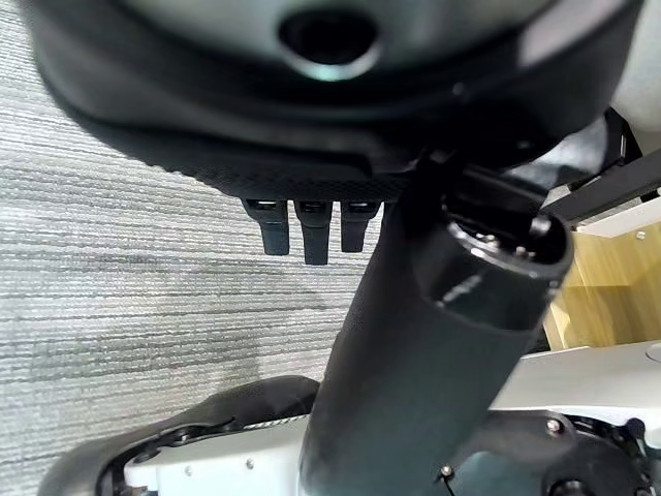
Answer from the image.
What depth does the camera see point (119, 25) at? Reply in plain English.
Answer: Measured from the camera, point (119, 25) is 39 mm away.
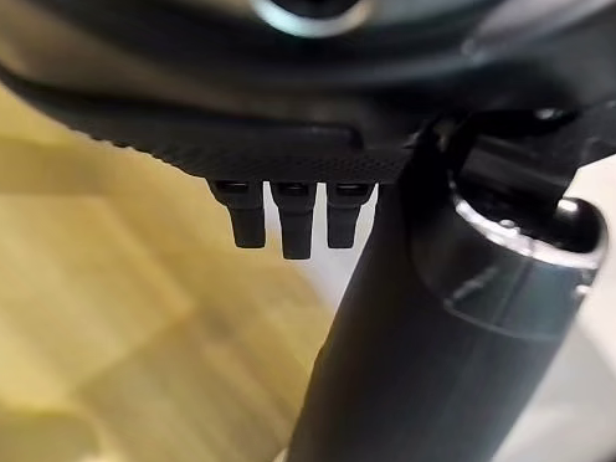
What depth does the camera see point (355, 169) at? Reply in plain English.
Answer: Measured from the camera, point (355, 169) is 69 mm away.
